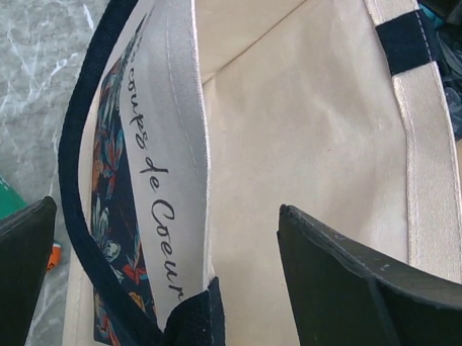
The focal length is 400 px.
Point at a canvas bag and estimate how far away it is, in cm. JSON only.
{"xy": [266, 50], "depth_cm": 36.9}
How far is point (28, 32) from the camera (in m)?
0.409
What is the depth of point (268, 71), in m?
0.371
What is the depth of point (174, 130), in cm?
17.6
